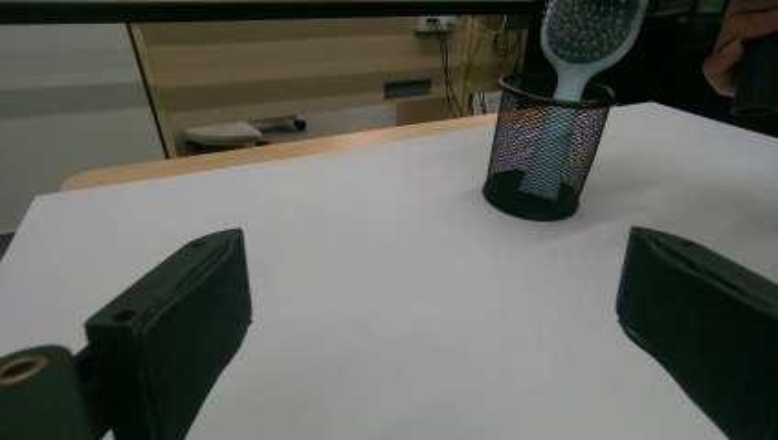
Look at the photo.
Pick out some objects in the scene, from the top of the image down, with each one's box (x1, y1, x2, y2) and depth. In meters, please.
- light blue hairbrush: [519, 0, 648, 200], 0.305 m
- white power socket: [415, 16, 459, 33], 1.461 m
- black mesh cup: [483, 75, 617, 222], 0.296 m

